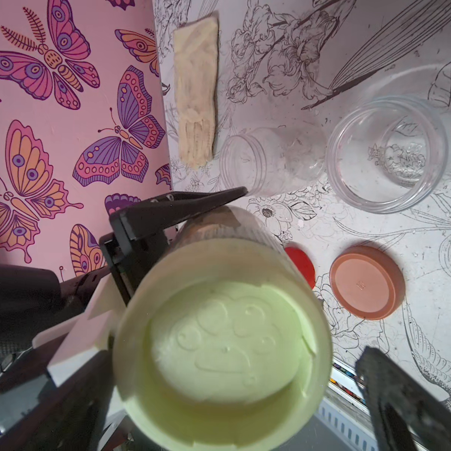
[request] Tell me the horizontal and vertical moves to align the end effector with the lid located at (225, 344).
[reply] 0.2 in left, then 0.5 in up
